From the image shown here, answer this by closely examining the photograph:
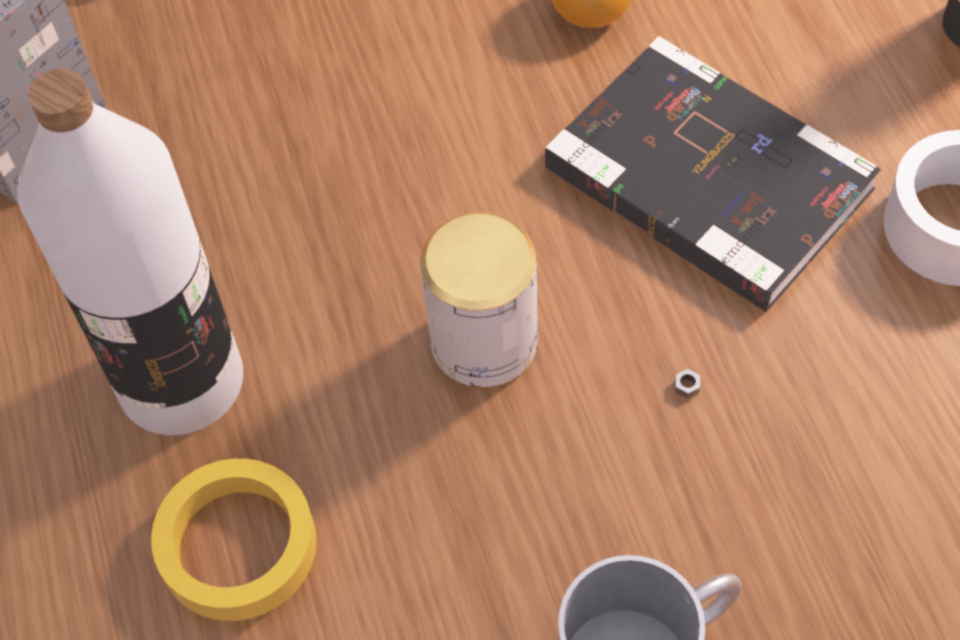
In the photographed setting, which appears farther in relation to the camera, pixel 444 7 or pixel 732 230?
pixel 444 7

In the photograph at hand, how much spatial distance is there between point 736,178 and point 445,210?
0.696 ft

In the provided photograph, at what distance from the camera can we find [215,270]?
1116mm

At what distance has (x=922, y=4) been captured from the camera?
3.999ft

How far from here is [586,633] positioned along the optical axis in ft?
3.155

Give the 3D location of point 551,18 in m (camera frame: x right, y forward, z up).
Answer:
(0.057, 1.227, 0.239)

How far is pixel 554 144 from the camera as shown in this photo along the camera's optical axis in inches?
44.60

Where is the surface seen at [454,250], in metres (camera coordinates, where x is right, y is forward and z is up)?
(-0.016, 0.985, 0.044)

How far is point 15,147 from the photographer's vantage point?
1.117 meters

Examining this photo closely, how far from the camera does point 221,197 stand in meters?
1.150

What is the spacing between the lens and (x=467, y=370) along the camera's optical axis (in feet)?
3.400

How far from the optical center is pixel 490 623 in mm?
972

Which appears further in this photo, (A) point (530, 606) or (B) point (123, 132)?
(A) point (530, 606)

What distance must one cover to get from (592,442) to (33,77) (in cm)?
46.9

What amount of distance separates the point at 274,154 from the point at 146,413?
0.244m

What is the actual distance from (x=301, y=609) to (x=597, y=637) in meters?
0.188

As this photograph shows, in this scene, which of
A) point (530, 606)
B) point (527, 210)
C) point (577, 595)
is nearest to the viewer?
point (577, 595)

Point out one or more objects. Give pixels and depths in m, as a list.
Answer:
- nut [690,377]: 1.051 m
- can [480,298]: 0.966 m
